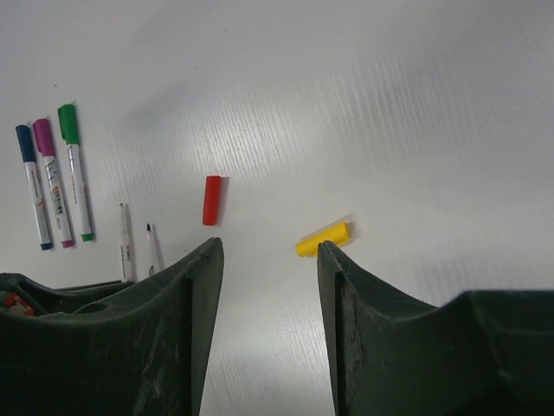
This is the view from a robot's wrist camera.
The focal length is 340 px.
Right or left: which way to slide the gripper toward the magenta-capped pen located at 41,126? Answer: left
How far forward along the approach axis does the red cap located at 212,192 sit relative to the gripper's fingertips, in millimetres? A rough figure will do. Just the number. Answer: 102
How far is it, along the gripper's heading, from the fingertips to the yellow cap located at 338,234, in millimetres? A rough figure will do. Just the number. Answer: 53
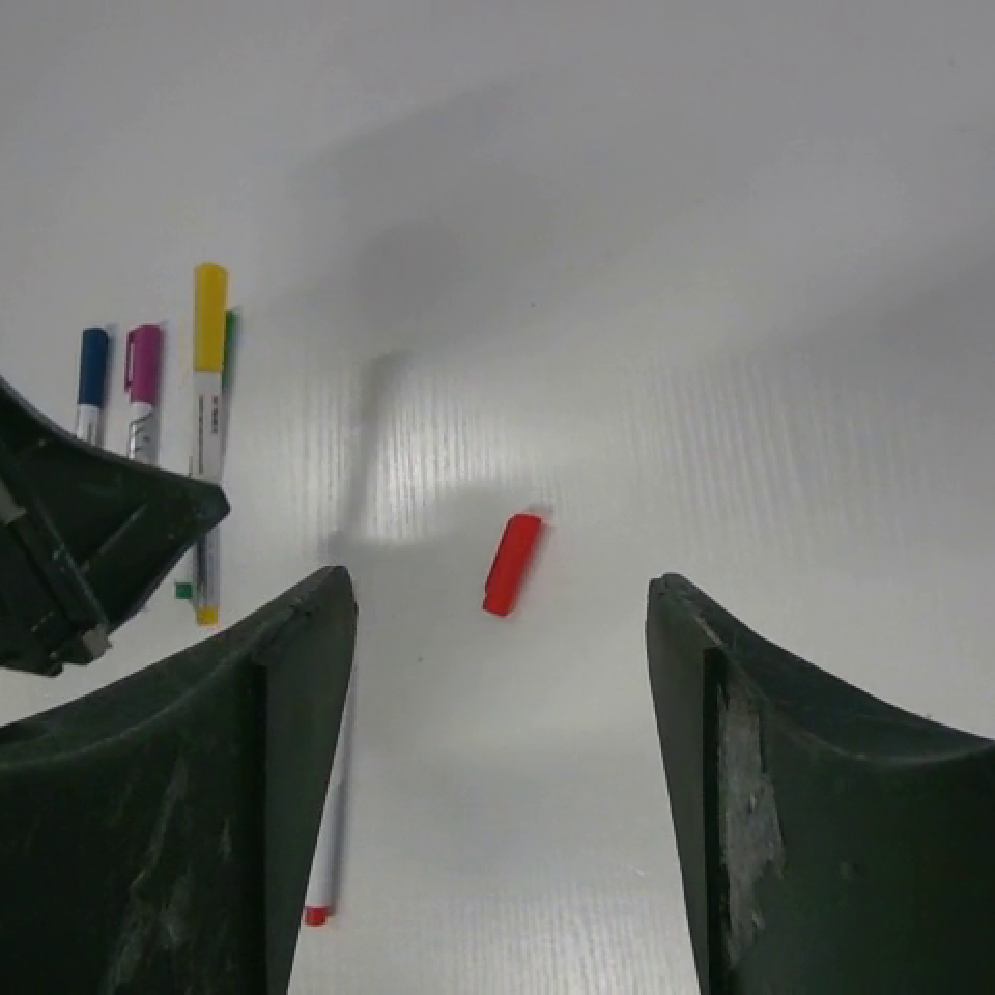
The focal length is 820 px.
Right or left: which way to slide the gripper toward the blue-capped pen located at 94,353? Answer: left
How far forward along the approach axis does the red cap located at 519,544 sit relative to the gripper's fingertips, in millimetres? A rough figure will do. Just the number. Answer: 108
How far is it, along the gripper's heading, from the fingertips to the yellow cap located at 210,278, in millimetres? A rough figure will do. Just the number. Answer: 244
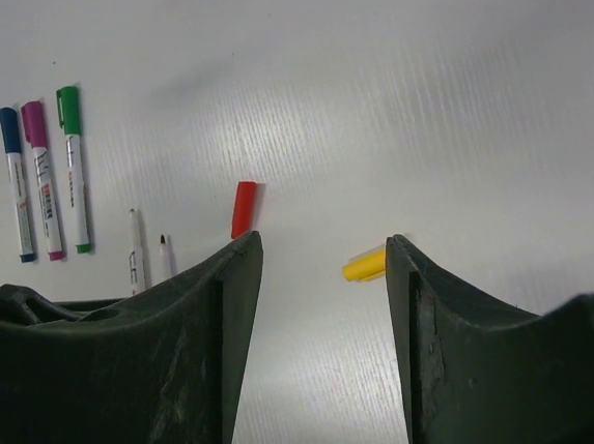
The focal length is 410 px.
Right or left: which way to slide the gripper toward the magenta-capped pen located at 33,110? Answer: left
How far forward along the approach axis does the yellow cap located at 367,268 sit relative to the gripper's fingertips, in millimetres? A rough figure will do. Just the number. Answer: 41
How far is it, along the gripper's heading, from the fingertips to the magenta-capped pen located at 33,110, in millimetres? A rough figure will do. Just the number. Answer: 197
